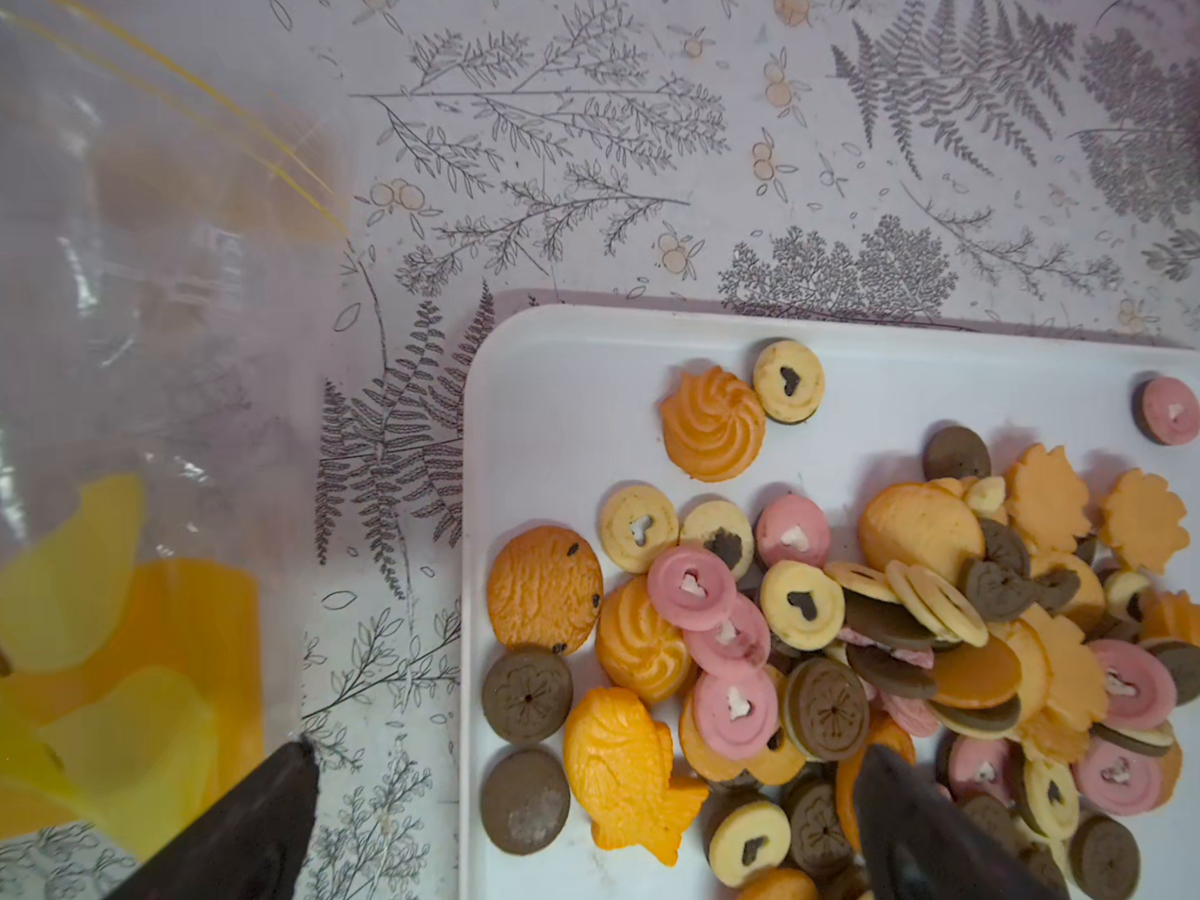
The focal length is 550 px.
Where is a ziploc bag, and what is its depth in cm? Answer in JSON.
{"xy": [79, 234], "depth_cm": 18.0}
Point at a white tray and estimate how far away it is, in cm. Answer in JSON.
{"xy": [574, 372], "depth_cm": 20.5}
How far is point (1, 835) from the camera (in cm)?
15.4
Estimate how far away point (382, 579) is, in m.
0.186
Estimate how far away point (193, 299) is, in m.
0.185
